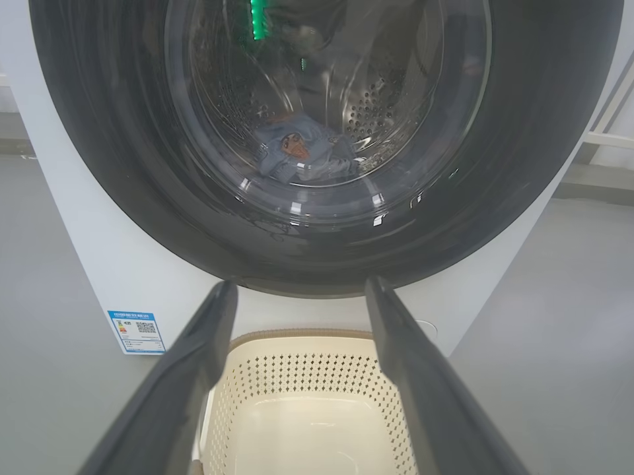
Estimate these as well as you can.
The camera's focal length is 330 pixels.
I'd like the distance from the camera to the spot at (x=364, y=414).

By my estimate, the spot at (x=364, y=414) is 522 millimeters from the camera.

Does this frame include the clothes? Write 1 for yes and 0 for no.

1

